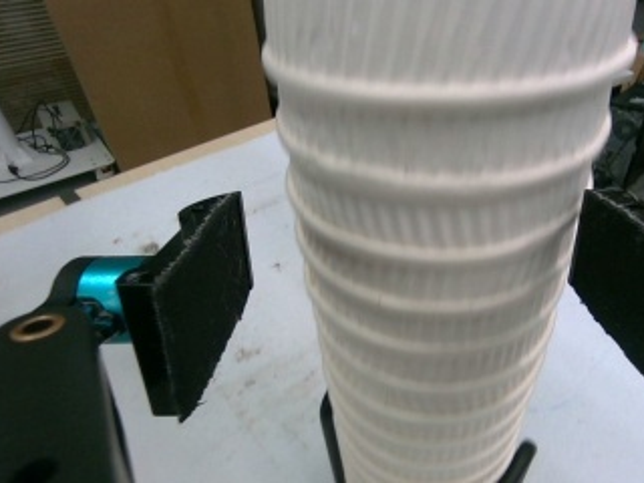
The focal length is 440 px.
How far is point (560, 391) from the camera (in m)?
0.340
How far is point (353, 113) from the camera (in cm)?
7.0
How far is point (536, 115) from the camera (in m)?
0.082
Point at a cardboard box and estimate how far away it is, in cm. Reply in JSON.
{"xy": [164, 55], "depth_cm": 180.5}
